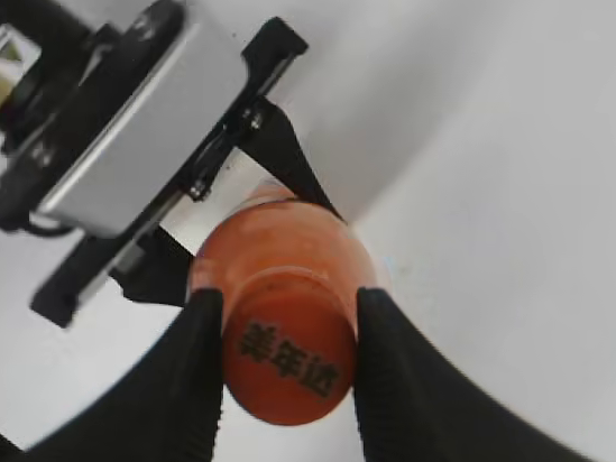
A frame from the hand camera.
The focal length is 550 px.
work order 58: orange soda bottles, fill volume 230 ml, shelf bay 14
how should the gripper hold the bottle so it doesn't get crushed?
grip it gently but firmly
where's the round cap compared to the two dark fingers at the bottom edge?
between the two fingers
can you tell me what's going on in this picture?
an orange bottle with chinese writing on its cap is seen from above over a pale surface, with black gripper fingers at the bottom and a silver and black mechanism at the upper left.
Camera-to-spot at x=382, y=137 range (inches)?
~13.8 inches
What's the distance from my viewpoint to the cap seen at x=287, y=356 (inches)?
~4.4 inches
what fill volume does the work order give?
230 ml
